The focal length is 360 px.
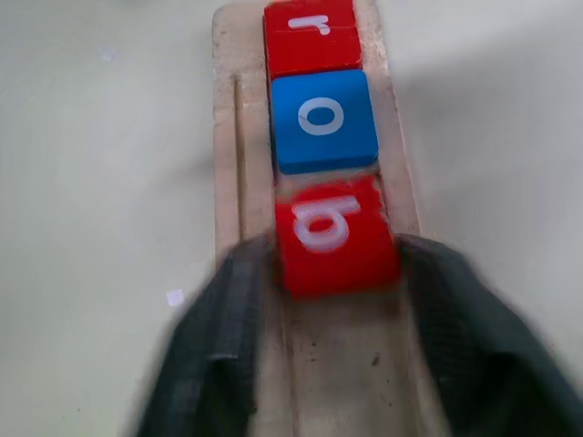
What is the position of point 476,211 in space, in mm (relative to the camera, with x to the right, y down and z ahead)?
(59, -2, 112)

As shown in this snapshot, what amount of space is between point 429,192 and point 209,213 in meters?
0.07

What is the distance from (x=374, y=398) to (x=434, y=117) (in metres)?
0.09

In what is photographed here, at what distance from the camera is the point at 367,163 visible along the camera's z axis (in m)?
0.11

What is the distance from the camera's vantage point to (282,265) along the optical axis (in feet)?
0.33

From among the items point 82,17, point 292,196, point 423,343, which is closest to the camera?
point 423,343

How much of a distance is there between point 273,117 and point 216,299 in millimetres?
69

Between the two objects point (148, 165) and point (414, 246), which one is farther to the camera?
point (148, 165)

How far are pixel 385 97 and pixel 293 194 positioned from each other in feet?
0.16

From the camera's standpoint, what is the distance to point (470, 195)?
113 millimetres

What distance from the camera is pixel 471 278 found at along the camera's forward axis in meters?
0.07

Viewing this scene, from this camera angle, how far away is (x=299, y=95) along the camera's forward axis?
115mm

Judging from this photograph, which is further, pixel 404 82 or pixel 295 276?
pixel 404 82

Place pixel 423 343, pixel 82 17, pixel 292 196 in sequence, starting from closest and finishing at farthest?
1. pixel 423 343
2. pixel 292 196
3. pixel 82 17

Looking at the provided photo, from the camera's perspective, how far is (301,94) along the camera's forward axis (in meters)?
0.12

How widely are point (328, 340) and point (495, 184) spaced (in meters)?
0.07

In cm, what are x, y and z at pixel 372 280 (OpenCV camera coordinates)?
(2.3, 1.7, 9.9)

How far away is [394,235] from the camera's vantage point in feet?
0.34

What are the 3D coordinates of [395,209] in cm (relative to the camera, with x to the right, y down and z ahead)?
(3.2, -0.3, 10.7)

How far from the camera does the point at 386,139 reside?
0.12 m

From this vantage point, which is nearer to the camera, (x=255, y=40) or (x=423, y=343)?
(x=423, y=343)

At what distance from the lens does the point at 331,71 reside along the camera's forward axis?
118mm

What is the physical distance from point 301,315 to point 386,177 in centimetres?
4.9
